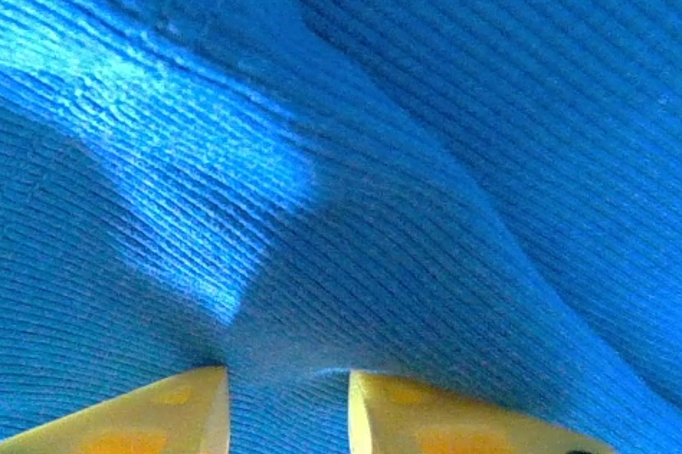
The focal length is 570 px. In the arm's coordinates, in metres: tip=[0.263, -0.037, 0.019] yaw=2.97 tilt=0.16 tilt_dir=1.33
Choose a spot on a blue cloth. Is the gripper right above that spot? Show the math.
Blue cloth: at (407, 52)
Where the gripper would land: (288, 388)
Gap right in the picture ≈ 0.013 m
Gap up in the picture ≈ 0.058 m
Picture right, in the arm's axes = (cos(yaw), sin(yaw)) = (cos(2.97), sin(2.97)) = (-0.985, 0.171)
Picture up, in the arm's axes = (-sin(yaw), cos(yaw)) = (-0.171, -0.985)
Move = gap right · picture right + gap up · picture up = 0.013 · (-0.985, 0.171) + 0.058 · (-0.171, -0.985) = (-0.023, -0.055) m
Goal = tip + move = (0.263, -0.037) + (-0.023, -0.055) = (0.240, -0.092) m
Length of the move = √((-0.023)² + (-0.055)²) = 0.060 m
Lined up (within 0.02 m)? 0.060 ≥ 0.02, so no
